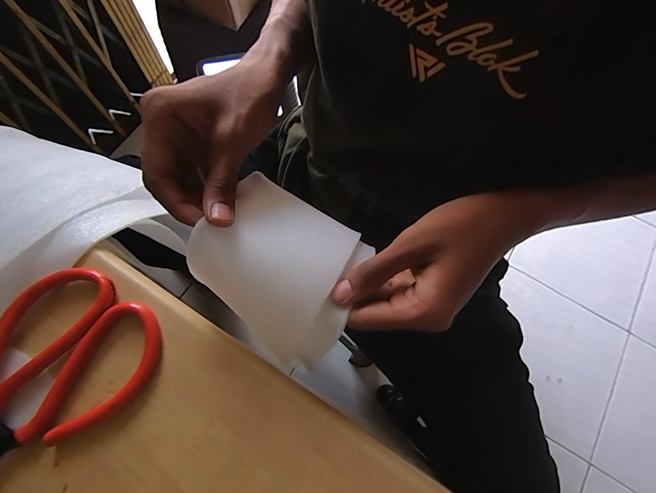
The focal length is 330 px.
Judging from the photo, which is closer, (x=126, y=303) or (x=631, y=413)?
(x=126, y=303)

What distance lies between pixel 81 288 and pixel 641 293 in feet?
4.754

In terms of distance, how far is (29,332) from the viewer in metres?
0.234

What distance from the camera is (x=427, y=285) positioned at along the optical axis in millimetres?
186

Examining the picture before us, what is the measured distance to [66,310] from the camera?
0.804 ft

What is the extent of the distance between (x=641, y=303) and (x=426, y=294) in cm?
128.3

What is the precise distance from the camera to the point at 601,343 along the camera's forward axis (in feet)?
3.332

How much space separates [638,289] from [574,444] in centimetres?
54.6

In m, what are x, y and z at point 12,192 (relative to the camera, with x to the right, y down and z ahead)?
(-0.253, -0.043, 0.265)

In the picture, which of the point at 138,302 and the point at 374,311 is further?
the point at 138,302

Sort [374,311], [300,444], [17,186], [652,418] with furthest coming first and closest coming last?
[652,418] > [17,186] > [300,444] > [374,311]

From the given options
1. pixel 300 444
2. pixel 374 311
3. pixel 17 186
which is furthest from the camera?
pixel 17 186

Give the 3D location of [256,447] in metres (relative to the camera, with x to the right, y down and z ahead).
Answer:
(-0.048, 0.135, 0.221)

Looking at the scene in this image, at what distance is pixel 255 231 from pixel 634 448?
4.443ft

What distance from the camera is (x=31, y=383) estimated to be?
22.2 centimetres

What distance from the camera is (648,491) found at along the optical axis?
88.8 cm

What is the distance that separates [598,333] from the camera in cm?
103.2

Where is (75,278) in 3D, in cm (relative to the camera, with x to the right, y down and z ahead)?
(-19.2, 2.5, 25.0)

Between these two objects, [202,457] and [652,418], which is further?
[652,418]

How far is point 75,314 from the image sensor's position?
0.808ft

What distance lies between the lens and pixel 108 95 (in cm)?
105.5

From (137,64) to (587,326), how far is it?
1683 millimetres

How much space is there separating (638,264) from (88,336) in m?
1.488
